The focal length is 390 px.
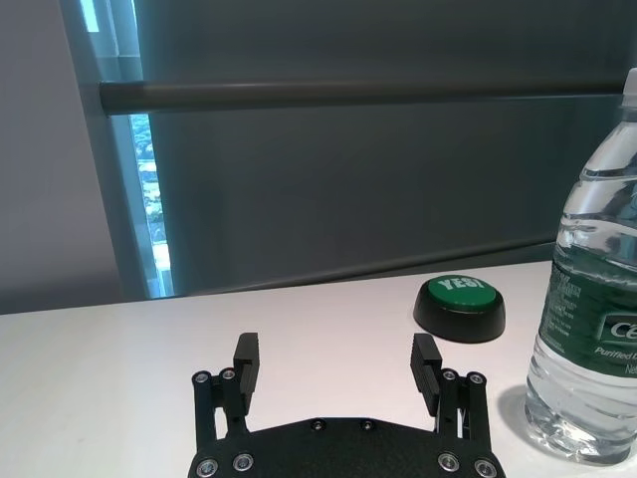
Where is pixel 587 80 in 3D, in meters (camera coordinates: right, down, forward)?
(0.568, -0.330, 0.806)

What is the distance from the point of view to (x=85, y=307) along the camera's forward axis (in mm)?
476

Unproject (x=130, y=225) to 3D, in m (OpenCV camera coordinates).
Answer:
(-0.293, -0.020, 0.616)

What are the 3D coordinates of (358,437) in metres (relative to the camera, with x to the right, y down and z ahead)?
(0.011, 0.052, 0.102)

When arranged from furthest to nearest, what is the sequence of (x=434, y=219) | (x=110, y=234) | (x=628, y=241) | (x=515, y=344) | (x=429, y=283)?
(x=434, y=219), (x=110, y=234), (x=429, y=283), (x=515, y=344), (x=628, y=241)

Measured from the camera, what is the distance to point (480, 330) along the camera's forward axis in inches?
13.73

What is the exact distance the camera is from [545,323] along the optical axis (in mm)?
238

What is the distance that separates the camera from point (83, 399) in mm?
298

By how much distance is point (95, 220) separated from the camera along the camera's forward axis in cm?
44.9

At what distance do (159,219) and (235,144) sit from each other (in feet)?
0.694

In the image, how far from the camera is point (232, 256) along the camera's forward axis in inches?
31.44

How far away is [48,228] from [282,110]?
425 millimetres

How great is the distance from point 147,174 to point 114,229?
0.272 metres

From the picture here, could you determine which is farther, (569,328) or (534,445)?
(534,445)

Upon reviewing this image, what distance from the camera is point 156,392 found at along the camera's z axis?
0.303 meters

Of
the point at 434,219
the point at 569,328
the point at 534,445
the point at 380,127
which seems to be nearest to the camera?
the point at 569,328

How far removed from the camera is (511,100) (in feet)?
2.490

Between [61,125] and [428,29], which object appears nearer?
[61,125]

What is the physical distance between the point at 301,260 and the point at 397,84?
1.273 feet

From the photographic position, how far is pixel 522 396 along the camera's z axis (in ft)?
0.950

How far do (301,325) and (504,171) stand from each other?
2.295 ft

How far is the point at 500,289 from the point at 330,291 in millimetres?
195

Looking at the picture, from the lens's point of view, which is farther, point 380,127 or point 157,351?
point 380,127
